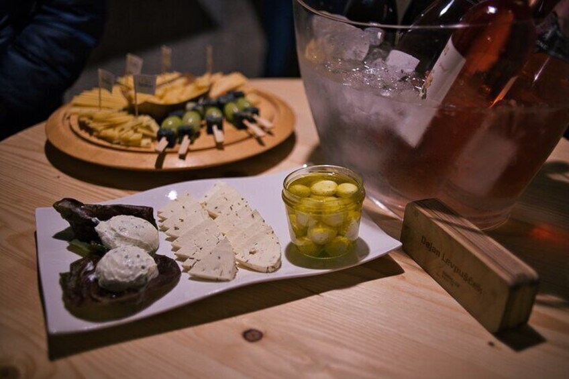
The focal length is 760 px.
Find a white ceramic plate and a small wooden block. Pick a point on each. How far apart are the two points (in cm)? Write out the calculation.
White ceramic plate: pixel (191, 288), depth ≈ 63.6 cm
Small wooden block: pixel (470, 265), depth ≈ 62.9 cm
Difference across the image ≈ 23.2 cm
Depth difference = 63.6 − 62.9 = 0.7 cm
Distance = √(difference across the image² + depth difference²) = √(23.2² + 0.7²) = 23.2 cm
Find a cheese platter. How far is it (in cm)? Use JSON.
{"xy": [180, 247], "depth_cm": 68.3}
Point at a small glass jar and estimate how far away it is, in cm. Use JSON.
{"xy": [323, 209], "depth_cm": 65.6}
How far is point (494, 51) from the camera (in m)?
0.650
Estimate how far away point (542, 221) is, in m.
0.766
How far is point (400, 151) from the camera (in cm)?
73.0
